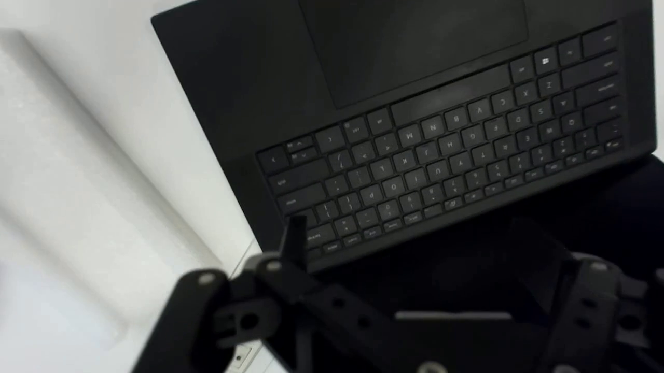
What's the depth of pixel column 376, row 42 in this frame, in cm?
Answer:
26.8 centimeters.
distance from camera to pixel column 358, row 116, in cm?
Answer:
28.6 centimeters.
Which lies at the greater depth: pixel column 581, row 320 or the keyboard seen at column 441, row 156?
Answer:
The keyboard seen at column 441, row 156.
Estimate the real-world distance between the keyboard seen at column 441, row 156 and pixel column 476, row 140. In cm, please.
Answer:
3.0 centimeters.
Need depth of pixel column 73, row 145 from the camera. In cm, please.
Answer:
26.3 centimeters.
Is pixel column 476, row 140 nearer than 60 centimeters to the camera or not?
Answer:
Yes.
